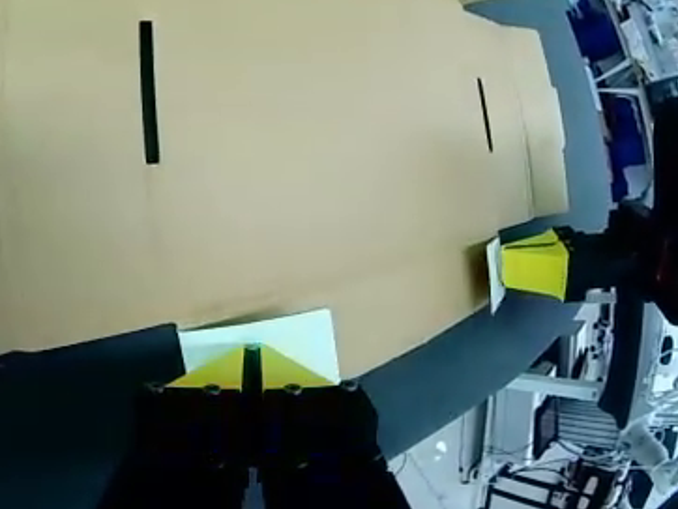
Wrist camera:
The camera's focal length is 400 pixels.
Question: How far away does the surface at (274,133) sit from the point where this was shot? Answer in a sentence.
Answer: The surface at (274,133) appears at a camera distance of 12.4 cm.

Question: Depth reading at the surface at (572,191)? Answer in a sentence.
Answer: The camera is separated from the surface at (572,191) by 34.0 cm.

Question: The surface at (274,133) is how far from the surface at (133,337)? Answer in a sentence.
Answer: Going straight from the surface at (133,337) to the surface at (274,133) covers 7.8 cm.

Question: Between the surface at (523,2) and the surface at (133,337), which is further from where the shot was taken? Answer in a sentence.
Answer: Of the surface at (133,337) and the surface at (523,2), the one with the larger depth is the surface at (523,2).

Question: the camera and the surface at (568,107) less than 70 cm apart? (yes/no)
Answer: yes

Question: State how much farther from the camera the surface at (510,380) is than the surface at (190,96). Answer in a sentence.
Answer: How much farther the surface at (510,380) is than the surface at (190,96) from the camera: 13.7 cm.

